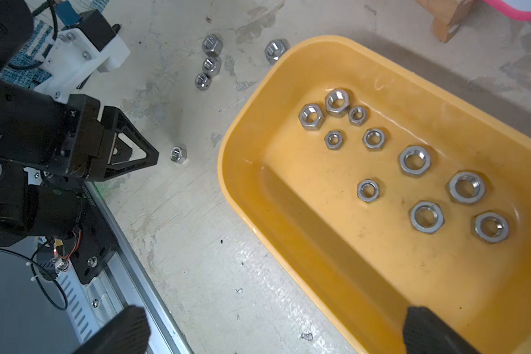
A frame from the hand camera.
[request] how far left right up down to get on the nut at (311, 116)
Options: left 1.4 inches and up 0.0 inches | right 1.4 inches and up 0.0 inches
[reply] right 1.4 inches and up 0.0 inches
[request] What forward advance puts the fingertips level with the nut at (311, 116)?
Options: 1.8 inches | 9.0 inches | 3.1 inches | 5.3 inches
[reply] 9.0 inches
